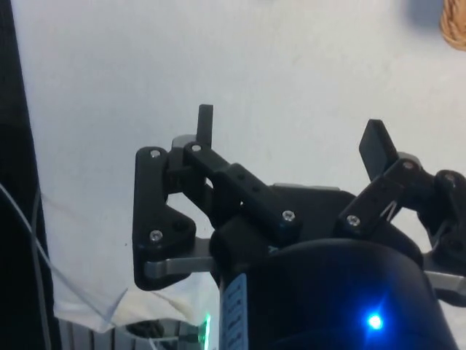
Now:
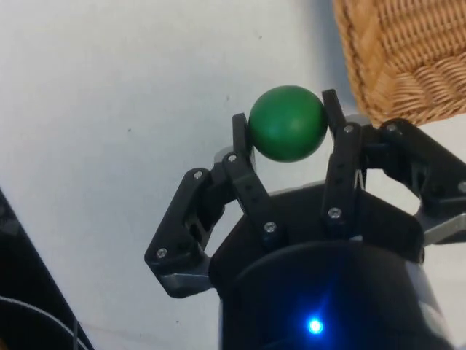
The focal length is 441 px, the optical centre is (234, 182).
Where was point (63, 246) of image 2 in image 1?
[60, 97]
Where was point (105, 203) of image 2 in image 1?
[128, 59]
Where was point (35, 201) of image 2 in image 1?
[48, 34]
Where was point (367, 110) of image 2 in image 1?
[450, 22]
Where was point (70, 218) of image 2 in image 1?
[82, 66]
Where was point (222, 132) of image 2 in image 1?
[285, 14]
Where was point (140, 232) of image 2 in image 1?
[153, 104]
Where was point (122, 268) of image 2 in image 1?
[116, 139]
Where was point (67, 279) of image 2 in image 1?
[48, 137]
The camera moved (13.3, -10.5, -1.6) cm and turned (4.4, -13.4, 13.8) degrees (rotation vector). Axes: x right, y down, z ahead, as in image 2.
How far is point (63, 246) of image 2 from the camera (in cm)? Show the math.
Match in image 1: (60, 97)
Lens distortion: small
Without the rotation = (60, 97) rotated by (-4.4, 13.4, -13.8) degrees = (161, 165)
Disparity in x = 161 - 63 = 98 px
Pixels from centre = 161 - 234 = -73 px
Depth = (focal length · move right - pixels from centre · move ahead) / disparity = (441 · 13.3 - (-73) · (-1.6)) / 98 = (5865.3 - 116.8) / 98 = 5748.5 / 98 = 58.7 cm
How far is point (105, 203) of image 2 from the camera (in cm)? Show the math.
Match in image 1: (128, 59)
Lens distortion: small
Without the rotation = (128, 59) rotated by (-4.4, 13.4, -13.8) degrees = (212, 113)
Disparity in x = 212 - 105 = 107 px
Pixels from centre = 212 - 234 = -22 px
Depth = (focal length · move right - pixels from centre · move ahead) / disparity = (441 · 13.3 - (-22) · (-1.6)) / 107 = (5865.3 - 35.2) / 107 = 5830.1 / 107 = 54.5 cm
